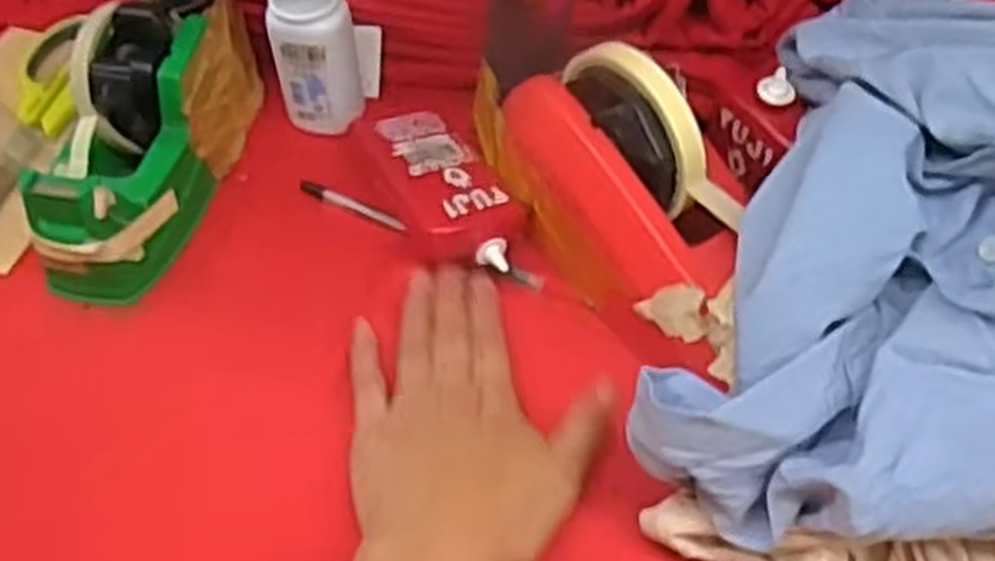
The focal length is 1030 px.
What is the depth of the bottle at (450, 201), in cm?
53.7
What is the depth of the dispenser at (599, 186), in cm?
49.2
